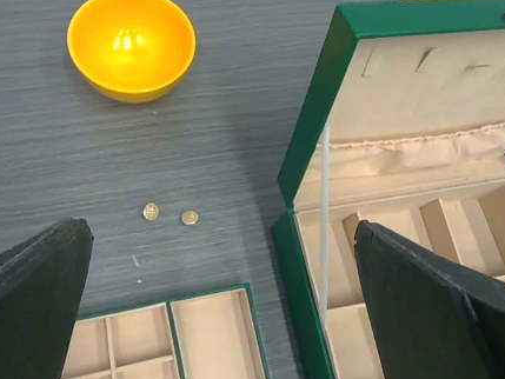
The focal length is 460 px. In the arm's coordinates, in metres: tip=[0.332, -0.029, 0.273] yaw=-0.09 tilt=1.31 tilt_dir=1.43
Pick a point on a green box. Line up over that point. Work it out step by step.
Green box: pixel (433, 94)
Going straight down, the gripper lands at: (176, 316)
Offset right in the picture ≈ 0.168 m
Offset up in the picture ≈ 0.138 m
Picture right, in the arm's axes = (cos(yaw), sin(yaw)) = (cos(-0.09), sin(-0.09)) = (0.996, -0.090)
Picture up, in the arm's axes = (-sin(yaw), cos(yaw)) = (0.090, 0.996)
Move = offset right × picture right + offset up × picture up = 0.168 × (0.996, -0.090) + 0.138 × (0.090, 0.996) = (0.180, 0.122) m
Goal = tip + move = (0.332, -0.029) + (0.180, 0.122) = (0.512, 0.093) m
Length of the move = √(0.180² + 0.122²) = 0.217 m
Lined up before moving (within 0.02 m)? 0.217 ≥ 0.02, so no
